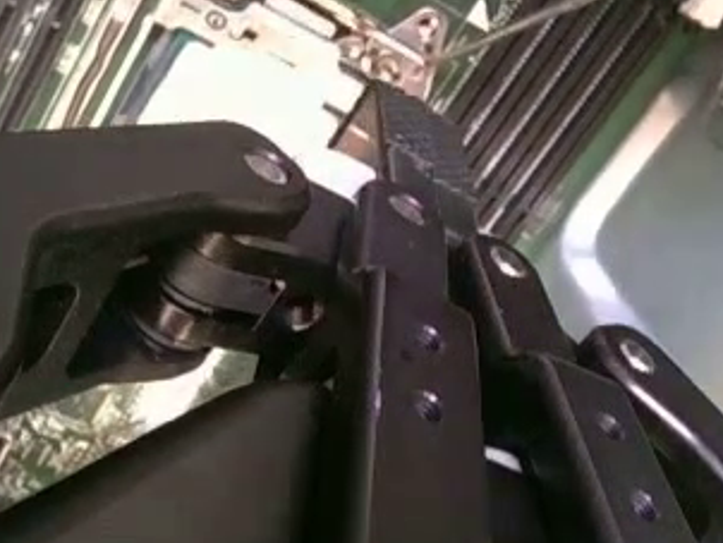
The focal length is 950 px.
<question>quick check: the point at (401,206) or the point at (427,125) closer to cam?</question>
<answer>point at (401,206)</answer>
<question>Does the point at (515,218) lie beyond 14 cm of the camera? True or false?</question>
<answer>True.</answer>
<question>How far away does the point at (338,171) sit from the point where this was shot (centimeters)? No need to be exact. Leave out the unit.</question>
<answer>13</answer>
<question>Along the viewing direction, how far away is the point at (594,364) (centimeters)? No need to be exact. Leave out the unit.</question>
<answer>12</answer>
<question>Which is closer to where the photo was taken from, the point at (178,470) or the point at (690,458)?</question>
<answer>point at (178,470)</answer>
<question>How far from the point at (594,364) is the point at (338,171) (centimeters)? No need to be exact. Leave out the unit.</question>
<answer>4</answer>
